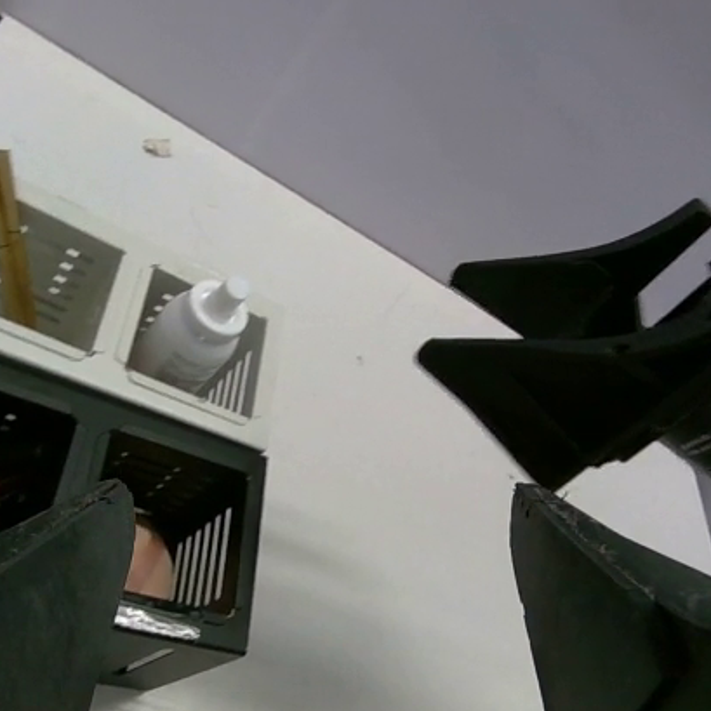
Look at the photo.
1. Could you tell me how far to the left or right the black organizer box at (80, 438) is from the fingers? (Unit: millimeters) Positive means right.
-117
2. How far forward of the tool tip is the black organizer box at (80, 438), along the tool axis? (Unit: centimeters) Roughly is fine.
11
